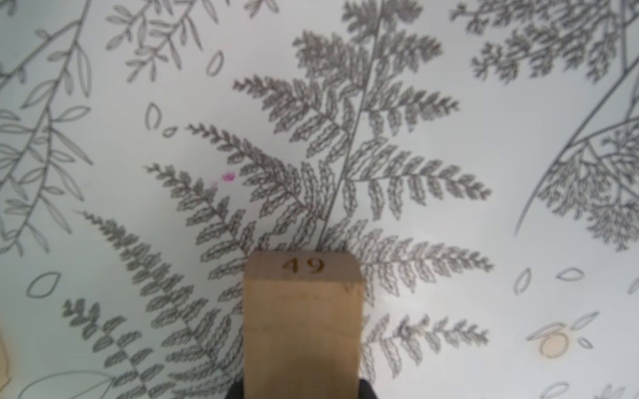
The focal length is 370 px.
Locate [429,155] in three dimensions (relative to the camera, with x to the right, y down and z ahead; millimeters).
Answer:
(24, -9, 85)

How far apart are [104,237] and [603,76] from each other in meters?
0.115

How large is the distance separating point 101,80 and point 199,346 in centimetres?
6.2

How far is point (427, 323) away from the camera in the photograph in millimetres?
98

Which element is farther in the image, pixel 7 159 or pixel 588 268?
pixel 588 268

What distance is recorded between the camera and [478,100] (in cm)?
8.3

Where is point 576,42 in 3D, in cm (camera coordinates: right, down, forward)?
(5.4, -3.1, 8.2)

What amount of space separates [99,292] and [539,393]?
0.118 meters

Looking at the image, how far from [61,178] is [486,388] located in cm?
11.7

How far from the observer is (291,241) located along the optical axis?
8.8cm

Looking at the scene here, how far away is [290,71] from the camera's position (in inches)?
3.01

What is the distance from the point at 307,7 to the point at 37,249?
3.05 inches

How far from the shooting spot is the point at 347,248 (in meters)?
0.090

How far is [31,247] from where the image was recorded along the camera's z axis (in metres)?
0.080

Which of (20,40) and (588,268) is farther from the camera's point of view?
(588,268)

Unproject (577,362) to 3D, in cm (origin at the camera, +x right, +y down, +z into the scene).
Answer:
(6.9, 4.1, 10.7)

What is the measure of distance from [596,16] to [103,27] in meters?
0.101

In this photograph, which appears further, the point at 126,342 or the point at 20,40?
the point at 126,342

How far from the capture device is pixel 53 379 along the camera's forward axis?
0.090 metres

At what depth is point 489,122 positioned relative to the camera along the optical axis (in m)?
0.085

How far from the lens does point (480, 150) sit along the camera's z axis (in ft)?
0.283
